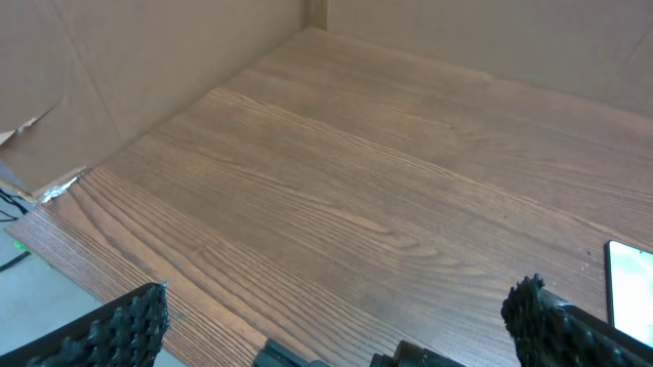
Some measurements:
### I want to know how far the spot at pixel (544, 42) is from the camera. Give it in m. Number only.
0.690

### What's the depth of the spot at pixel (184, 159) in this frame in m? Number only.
0.554

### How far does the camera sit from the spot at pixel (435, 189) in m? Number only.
0.517

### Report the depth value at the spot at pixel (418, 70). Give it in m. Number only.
0.774

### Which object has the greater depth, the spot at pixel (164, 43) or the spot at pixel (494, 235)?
spot at pixel (164, 43)

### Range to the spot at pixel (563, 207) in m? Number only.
0.498

